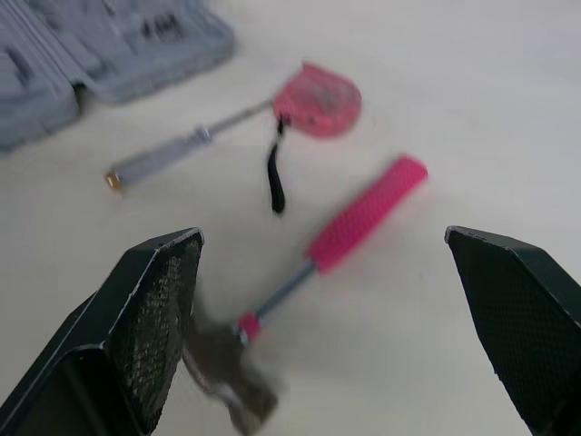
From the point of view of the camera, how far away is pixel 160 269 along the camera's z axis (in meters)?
0.072

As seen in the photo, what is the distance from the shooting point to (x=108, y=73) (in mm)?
263

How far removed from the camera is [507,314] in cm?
7.3

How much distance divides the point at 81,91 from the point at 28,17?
10.4 cm

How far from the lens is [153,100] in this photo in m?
0.255

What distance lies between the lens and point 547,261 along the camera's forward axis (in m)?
0.070

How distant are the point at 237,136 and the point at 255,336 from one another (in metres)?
0.135

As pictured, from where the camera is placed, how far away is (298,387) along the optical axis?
0.153 m

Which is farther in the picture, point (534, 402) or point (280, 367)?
point (280, 367)

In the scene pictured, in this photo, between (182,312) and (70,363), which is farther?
(182,312)

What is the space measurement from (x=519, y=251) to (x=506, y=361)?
0.024 metres

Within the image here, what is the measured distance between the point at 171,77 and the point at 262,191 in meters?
0.130

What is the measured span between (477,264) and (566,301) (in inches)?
1.03

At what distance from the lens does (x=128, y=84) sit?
0.840ft

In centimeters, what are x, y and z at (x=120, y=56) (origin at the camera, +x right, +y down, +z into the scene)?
(-13.3, -12.6, 27.6)

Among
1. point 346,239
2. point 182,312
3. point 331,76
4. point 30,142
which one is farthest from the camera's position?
point 331,76

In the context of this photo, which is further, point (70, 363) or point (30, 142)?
point (30, 142)

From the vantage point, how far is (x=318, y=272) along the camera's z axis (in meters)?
0.185

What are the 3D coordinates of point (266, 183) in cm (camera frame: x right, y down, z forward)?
(-1.4, -2.1, 21.9)

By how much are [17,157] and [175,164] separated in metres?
0.098

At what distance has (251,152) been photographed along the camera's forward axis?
0.232 meters

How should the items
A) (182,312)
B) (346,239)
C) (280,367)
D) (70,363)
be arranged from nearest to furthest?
(70,363) → (182,312) → (280,367) → (346,239)

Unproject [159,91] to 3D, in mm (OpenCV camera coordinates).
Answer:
(-97, -94, 262)
